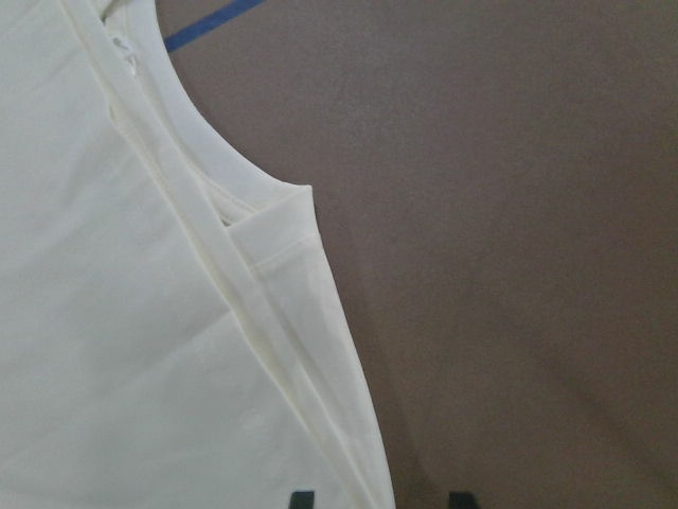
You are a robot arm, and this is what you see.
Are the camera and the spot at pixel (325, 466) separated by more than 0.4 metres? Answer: nope
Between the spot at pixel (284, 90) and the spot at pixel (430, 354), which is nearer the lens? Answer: the spot at pixel (430, 354)
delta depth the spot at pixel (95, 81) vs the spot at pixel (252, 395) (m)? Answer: approx. 0.060 metres
